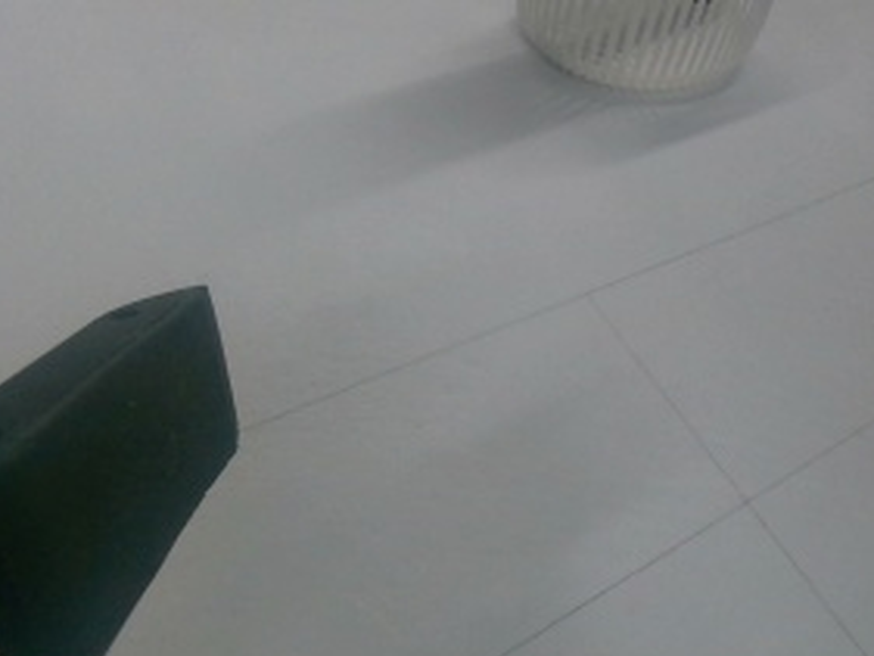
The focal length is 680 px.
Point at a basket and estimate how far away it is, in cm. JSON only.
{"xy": [645, 35], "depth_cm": 29.5}
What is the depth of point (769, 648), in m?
0.191
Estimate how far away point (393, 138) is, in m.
0.282
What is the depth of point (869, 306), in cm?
27.1
